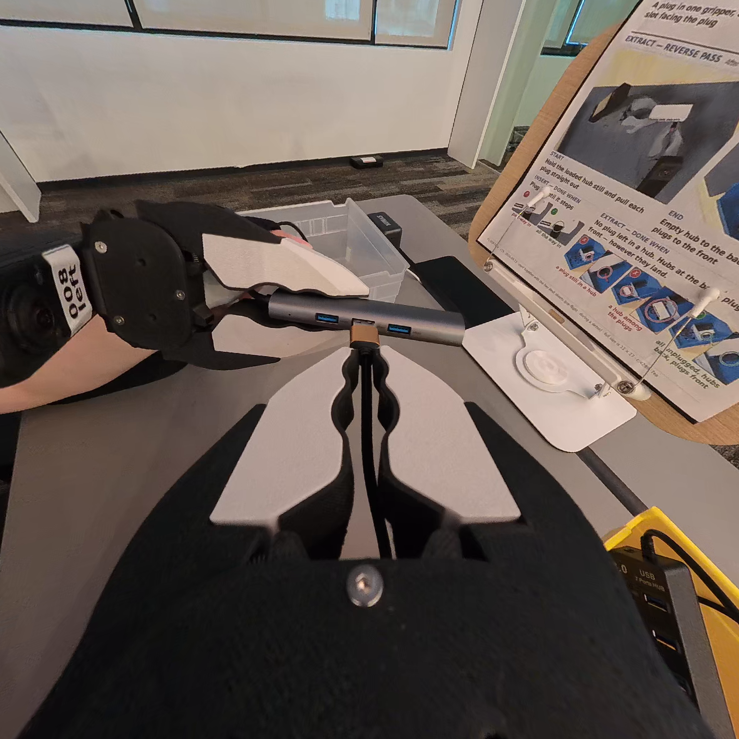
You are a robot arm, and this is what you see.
Query: If you stretched a string from the spot at x=660, y=225 straight to the spot at x=713, y=644, how long would it be?
Result: 33.0 centimetres
Query: Work out how far the spot at x=316, y=477 is from the spot at x=465, y=48.
Result: 379.7 centimetres
Query: Which is nearer to the camera, would you say: the spot at x=660, y=225 or the spot at x=671, y=586?
Result: The spot at x=671, y=586
Query: What depth would a depth sensor at the camera report for the spot at x=713, y=644?
Result: 23.4 centimetres
Query: What's nearer the camera in this picture, the spot at x=316, y=477 or the spot at x=465, y=48?
Result: The spot at x=316, y=477
Query: How far does the camera sit from the spot at x=194, y=172?
Result: 238.1 centimetres
Query: Could you estimate how far the spot at x=276, y=143 is from the camera?
Result: 245.7 centimetres
Query: How far are the spot at x=276, y=143 and the spot at x=671, y=586 from each other?
Result: 311.4 centimetres
